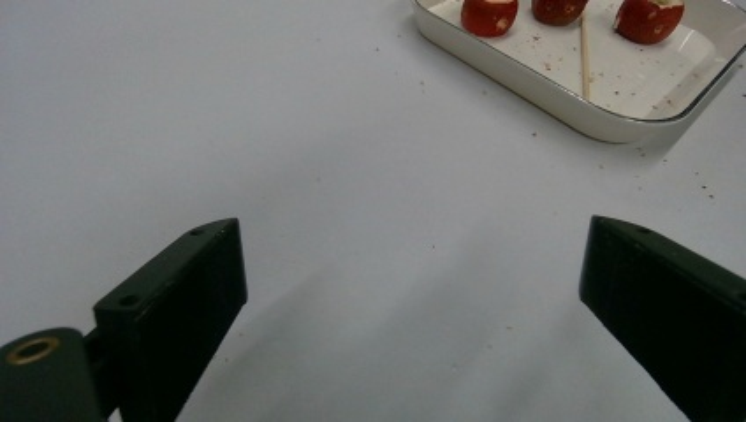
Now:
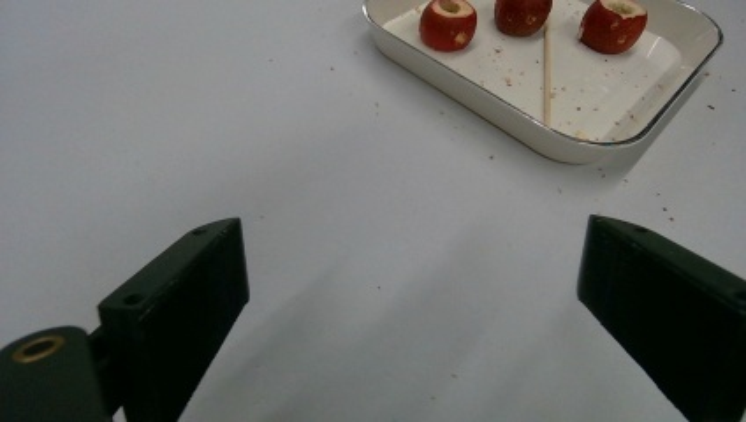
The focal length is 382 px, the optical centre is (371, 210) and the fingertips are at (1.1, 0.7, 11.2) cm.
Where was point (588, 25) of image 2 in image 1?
[624, 15]
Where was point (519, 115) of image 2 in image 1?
[564, 92]
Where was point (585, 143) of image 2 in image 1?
[628, 119]
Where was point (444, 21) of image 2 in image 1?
[486, 7]
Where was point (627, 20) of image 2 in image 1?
[664, 10]
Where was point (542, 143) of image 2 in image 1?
[585, 121]
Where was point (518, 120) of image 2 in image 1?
[562, 97]
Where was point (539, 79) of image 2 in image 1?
[577, 65]
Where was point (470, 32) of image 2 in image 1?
[511, 18]
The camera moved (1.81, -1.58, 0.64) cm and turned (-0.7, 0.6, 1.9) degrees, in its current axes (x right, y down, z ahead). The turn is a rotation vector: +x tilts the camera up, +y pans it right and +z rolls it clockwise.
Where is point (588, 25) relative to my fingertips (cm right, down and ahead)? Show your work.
Match in image 1: (624, 15)
Lens distortion: small
With the camera's turn undone = (624, 15) rotated by (0.7, -0.6, -1.9) degrees = (613, 2)
Disparity in x = 613 − 588 = 25 px
Pixels from centre = 613 − 371 = 242 px
Depth = (focal length × move right − pixels from centre × move ahead) ÷ disparity = (382 × 1.81 − 242 × 0.64) ÷ 25 = (691.42 − 154.88) ÷ 25 = 536.54 ÷ 25 = 21.5 cm
Right of the camera ≈ 12.4 cm
Down from the camera ≈ -10.5 cm
From the fingertips = (right, down, depth) − fingertips = (12.4, -10.5, 21.5) − (1.1, 0.7, 11.2) = (11.3, -11.2, 10.3) cm
Between the fingers? no
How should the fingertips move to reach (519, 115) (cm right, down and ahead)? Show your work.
Match in image 1: (564, 92)
Lens distortion: small
With the camera's turn undone = (564, 92) rotated by (0.7, -0.6, -1.9) degrees = (556, 81)
Disparity in x = 556 − 519 = 37 px
Pixels from centre = 556 − 371 = 185 px
Depth = (focal length × move right − pixels from centre × move ahead) ÷ disparity = (382 × 1.81 − 185 × 0.64) ÷ 37 = (691.42 − 118.4) ÷ 37 = 573.02 ÷ 37 = 15.5 cm
Right of the camera = (x − centre x) × depth ÷ focal length = (519 − 371) × 15.5 ÷ 382 = 6.0 cm
Down from the camera = (y − centre y) × depth ÷ focal length = (115 − 210) × 15.5 ÷ 382 = -3.9 cm
From the fingertips = (right, down, depth) − fingertips = (6.0, -3.9, 15.5) − (1.1, 0.7, 11.2) = (4.9, -4.6, 4.3) cm
Between the fingers? no
